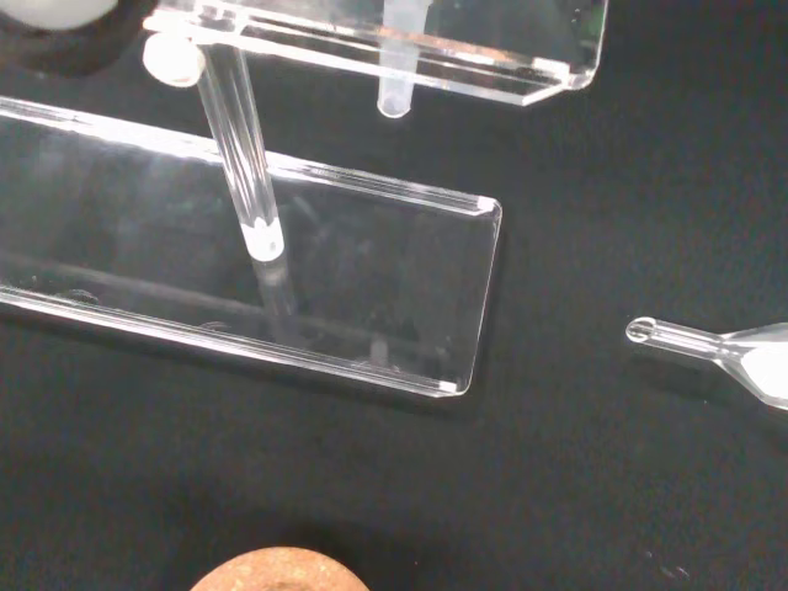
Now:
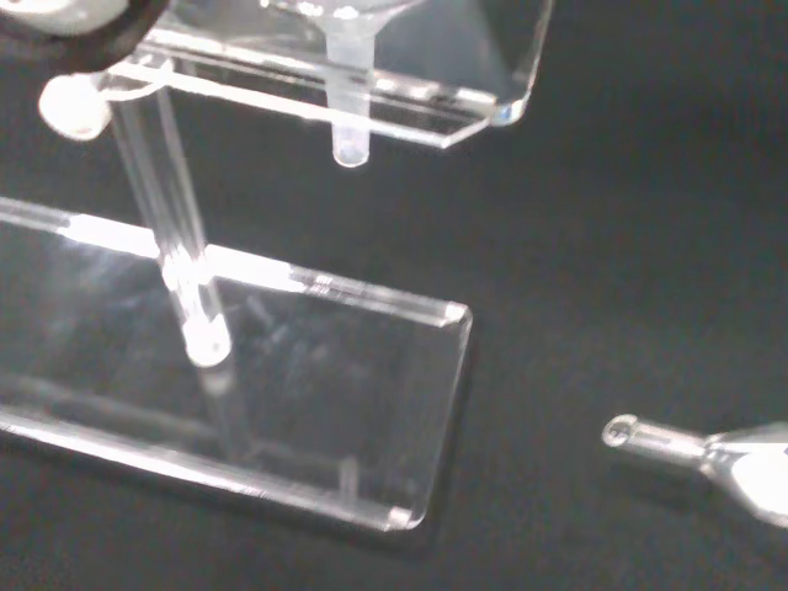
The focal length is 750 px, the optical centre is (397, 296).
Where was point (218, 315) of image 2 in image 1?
[275, 219]
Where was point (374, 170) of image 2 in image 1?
hidden
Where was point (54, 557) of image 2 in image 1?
[146, 431]
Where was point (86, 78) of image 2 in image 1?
[185, 31]
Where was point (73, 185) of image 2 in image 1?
[114, 83]
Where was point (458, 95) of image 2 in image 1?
[533, 65]
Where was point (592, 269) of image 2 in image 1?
[616, 158]
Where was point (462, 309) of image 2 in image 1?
[492, 202]
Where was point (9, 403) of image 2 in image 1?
[86, 298]
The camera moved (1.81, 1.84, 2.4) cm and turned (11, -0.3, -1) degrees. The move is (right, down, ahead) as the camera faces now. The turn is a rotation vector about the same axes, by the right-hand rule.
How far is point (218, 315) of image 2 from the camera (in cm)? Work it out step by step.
In image 1: (275, 219)
Lens distortion: small
Without the rotation = (275, 219) rotated by (-11, 0.3, 1) degrees = (279, 361)
Parallax in x = 279 - 218 = 61 px
Pixels from centre = 279 - 397 = -118 px
Depth = (focal length * move right - pixels from centre * move ahead) / parallax = (750 * 1.81 - (-118) * 2.4) / 61 = (1357.5 - (-283.2)) / 61 = 1640.7 / 61 = 26.9 cm
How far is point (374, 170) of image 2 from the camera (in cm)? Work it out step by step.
In image 1: hidden, so can't triangulate
Estimated depth: about 36.9 cm
